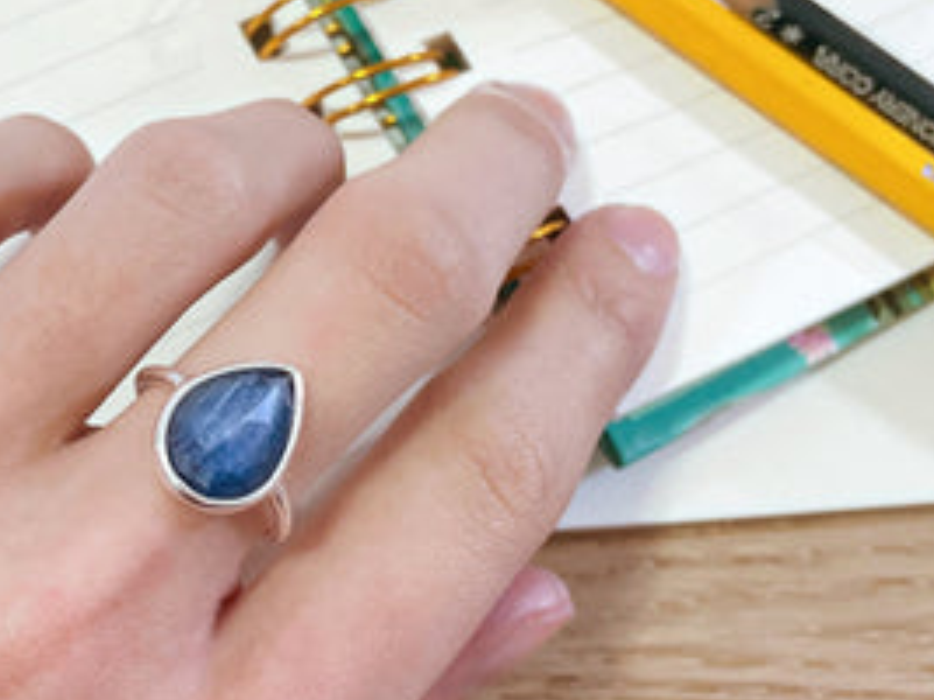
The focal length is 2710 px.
The z-distance from the camera to the green pencil located at (778, 362) is 0.29 meters.
The distance between the lens and point (103, 341) is 0.27 meters.
Seen from the camera, the ring lies at a depth of 0.26 meters.
By my estimate, point (862, 505) is 0.29 meters from the camera.
From point (848, 561) to the ring located at (229, 439) it is 0.08 meters.
The camera sees point (848, 561) at a depth of 0.29 meters.
The depth of point (330, 694) is 0.26 meters.
